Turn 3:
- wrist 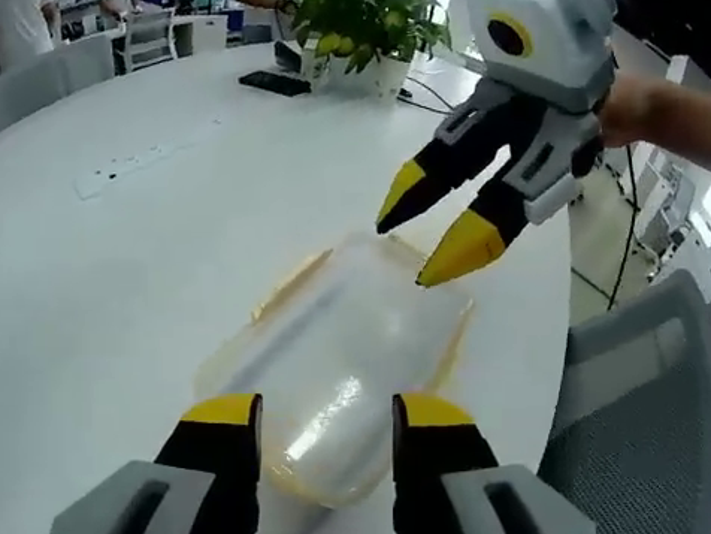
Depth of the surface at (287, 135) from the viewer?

0.465 metres.

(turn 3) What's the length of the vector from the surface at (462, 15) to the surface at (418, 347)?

5.637 metres.

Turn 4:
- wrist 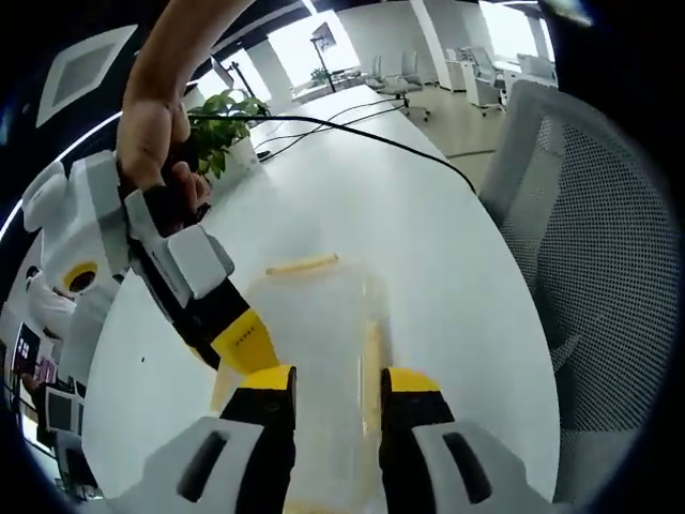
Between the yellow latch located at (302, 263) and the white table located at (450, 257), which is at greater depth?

The yellow latch.

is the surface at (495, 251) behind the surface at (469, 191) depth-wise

No.

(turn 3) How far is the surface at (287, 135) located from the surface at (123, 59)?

2.854 metres.

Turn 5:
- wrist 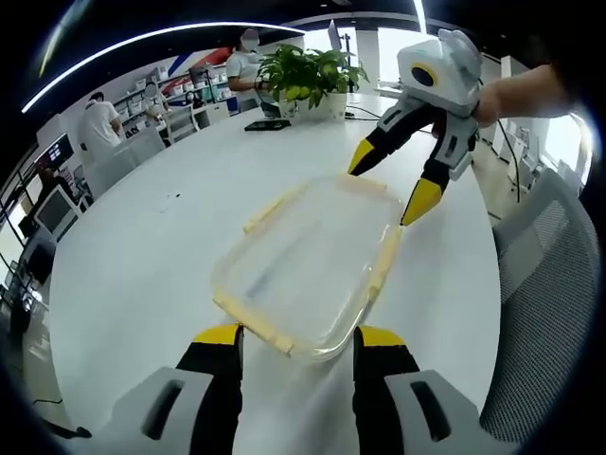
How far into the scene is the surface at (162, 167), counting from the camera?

0.546 metres.

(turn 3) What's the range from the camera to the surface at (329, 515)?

0.161 metres.

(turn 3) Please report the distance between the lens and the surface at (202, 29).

2.154 metres.

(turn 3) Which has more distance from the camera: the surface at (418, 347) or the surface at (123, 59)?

The surface at (123, 59).

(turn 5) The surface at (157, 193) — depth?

0.400 metres.

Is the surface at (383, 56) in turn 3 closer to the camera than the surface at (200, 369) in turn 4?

No.

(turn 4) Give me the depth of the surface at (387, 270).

0.234 metres.

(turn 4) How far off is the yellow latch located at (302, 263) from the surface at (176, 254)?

0.207 metres.

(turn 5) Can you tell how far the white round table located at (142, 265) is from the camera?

0.240 metres.

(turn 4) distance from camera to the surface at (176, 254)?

0.079 metres.

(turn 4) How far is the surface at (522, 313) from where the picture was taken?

0.151 metres.

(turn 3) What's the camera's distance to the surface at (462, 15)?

3.712 metres.

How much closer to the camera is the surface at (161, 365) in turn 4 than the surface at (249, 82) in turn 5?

0.876 metres.

